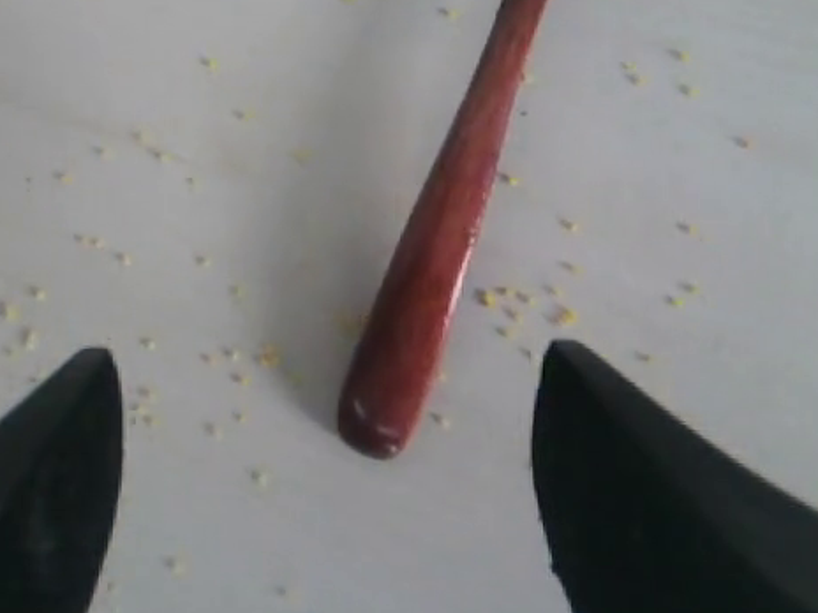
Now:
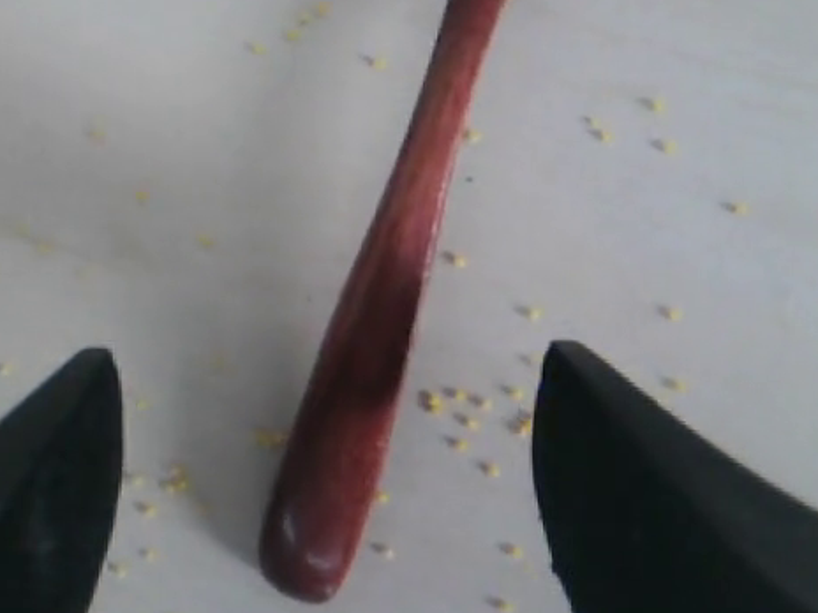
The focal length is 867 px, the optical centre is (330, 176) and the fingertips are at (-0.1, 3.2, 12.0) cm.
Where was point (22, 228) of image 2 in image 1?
[144, 140]
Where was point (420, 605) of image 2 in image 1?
[470, 466]
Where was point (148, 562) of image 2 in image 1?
[242, 425]
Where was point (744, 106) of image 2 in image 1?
[757, 60]
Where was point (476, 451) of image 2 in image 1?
[522, 340]
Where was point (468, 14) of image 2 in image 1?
out of view
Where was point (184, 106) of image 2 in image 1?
[284, 44]
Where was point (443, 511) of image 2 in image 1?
[492, 389]
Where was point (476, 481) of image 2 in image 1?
[521, 365]
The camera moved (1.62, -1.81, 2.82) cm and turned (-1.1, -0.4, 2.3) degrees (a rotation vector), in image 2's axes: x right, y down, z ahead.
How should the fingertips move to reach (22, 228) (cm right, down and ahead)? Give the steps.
In image 1: (144, 140)
Lens distortion: small
With the camera's turn undone = (144, 140) rotated by (1.1, 0.4, -2.3) degrees = (149, 131)
Parallax in x = 149 - 22 = 127 px
Pixels from centre = 149 - 330 = -181 px
Depth = (focal length * move right - pixels from centre * move ahead) / parallax = (867 * 1.62 - (-181) * 2.82) / 127 = (1404.54 - (-510.42)) / 127 = 1914.96 / 127 = 15.1 cm
Right of the camera = (x - centre x) * depth / focal length = (22 - 330) * 15.1 / 867 = -5.4 cm
Down from the camera = (y - centre y) * depth / focal length = (228 - 176) * 15.1 / 867 = 0.9 cm
Offset = (right, down, depth) - fingertips = (-5.4, 0.9, 15.1) - (-0.1, 3.2, 12.0) = (-5.3, -2.3, 3.1) cm
Would the fingertips close on that exact spot? no
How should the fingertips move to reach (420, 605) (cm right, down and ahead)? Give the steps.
In image 1: (470, 466)
Lens distortion: small
With the camera's turn undone = (470, 466) rotated by (1.1, 0.4, -2.3) degrees = (486, 442)
Parallax in y = 442 - 605 = -163 px
Pixels from centre = 442 - 176 = 266 px
Depth = (focal length * move down - pixels from centre * move ahead) / parallax = (867 * (-1.81) - 266 * 2.82) / (-163) = (-1569.27 - 750.12) / (-163) = -2319.39 / (-163) = 14.2 cm
Right of the camera = (x - centre x) * depth / focal length = (420 - 330) * 14.2 / 867 = 1.5 cm
Down from the camera = (y - centre y) * depth / focal length = (605 - 176) * 14.2 / 867 = 7.0 cm
Offset = (right, down, depth) - fingertips = (1.5, 7.0, 14.2) - (-0.1, 3.2, 12.0) = (1.6, 3.8, 2.2) cm
Would the fingertips close on that exact spot? no
